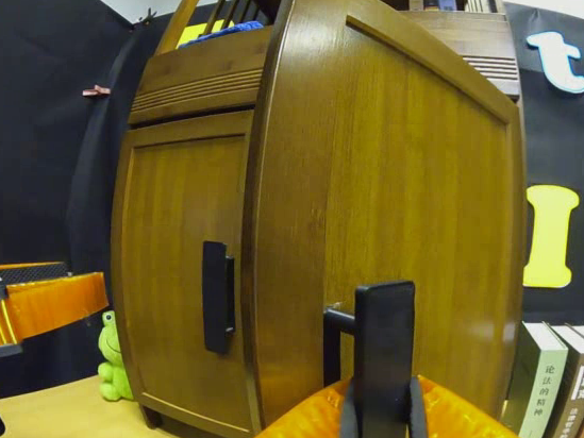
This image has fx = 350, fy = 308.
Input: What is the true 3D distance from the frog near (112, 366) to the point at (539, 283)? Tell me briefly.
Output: Best guess: 110.7 cm.
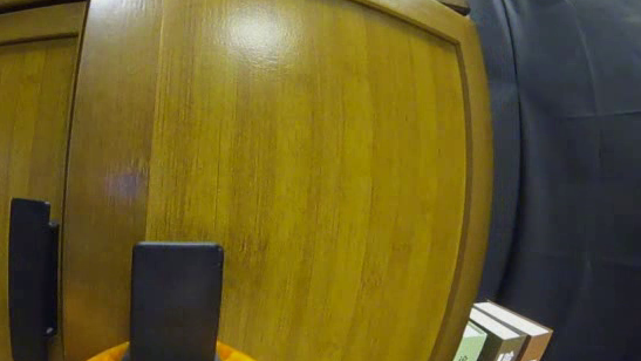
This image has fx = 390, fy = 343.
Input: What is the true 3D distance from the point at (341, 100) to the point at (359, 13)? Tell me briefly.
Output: Best guess: 6.4 cm.
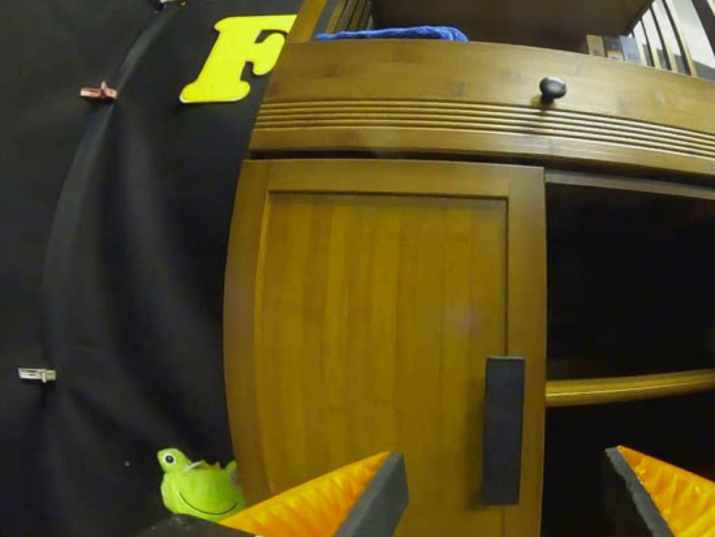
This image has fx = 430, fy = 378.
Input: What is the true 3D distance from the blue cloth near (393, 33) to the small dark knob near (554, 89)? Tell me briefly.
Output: Best guess: 21.7 cm.
